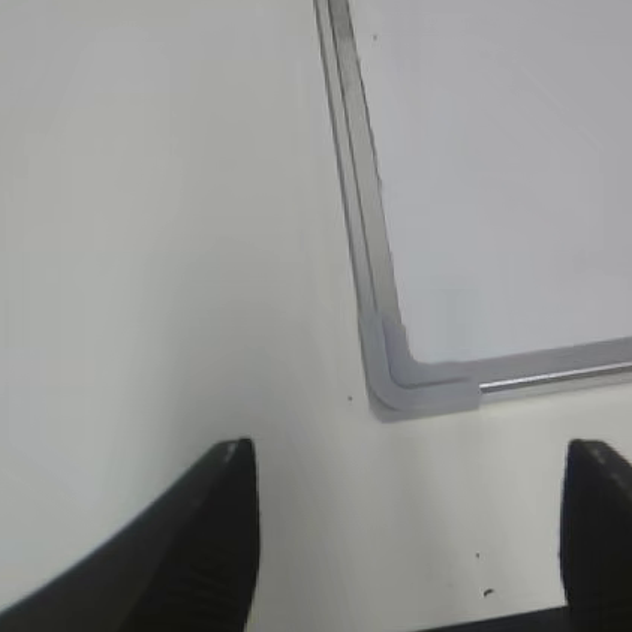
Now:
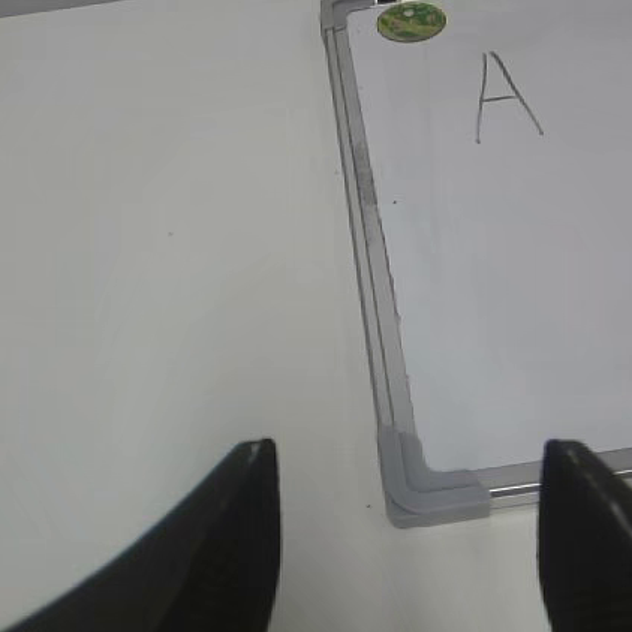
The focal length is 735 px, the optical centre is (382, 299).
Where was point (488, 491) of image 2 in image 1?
[479, 387]
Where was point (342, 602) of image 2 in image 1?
[323, 500]
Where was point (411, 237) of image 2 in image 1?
[393, 83]
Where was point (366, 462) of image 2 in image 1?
[346, 350]
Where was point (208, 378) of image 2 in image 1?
[165, 252]
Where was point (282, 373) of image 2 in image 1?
[249, 248]
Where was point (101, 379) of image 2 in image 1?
[40, 251]
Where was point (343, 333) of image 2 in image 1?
[317, 201]
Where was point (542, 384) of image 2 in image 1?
[539, 265]
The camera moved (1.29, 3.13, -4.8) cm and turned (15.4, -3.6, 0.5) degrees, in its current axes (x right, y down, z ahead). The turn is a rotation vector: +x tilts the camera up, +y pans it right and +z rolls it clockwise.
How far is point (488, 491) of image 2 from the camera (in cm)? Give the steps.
Same point in image 1: (479, 387)
Lens distortion: small
Corrected for the turn = (479, 387) rotated by (-15.4, 3.6, -0.5) degrees = (537, 600)
Parallax in y = 600 - 491 = 109 px
Pixels from centre = 600 - 299 = 301 px
Depth = (focal length * move down - pixels from centre * move ahead) / parallax = (735 * 3.13 - 301 * (-4.8)) / 109 = (2300.55 - (-1444.8)) / 109 = 3745.35 / 109 = 34.4 cm
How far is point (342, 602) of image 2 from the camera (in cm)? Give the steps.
Same point in image 1: (323, 500)
Lens distortion: small
Corrected for the turn = (323, 500) rotated by (-15.4, 3.6, -0.5) degrees = (368, 735)
Parallax in y = 735 - 602 = 133 px
Pixels from centre = 735 - 299 = 436 px
Depth = (focal length * move down - pixels from centre * move ahead) / parallax = (735 * 3.13 - 436 * (-4.8)) / 133 = (2300.55 - (-2092.8)) / 133 = 4393.35 / 133 = 33.0 cm
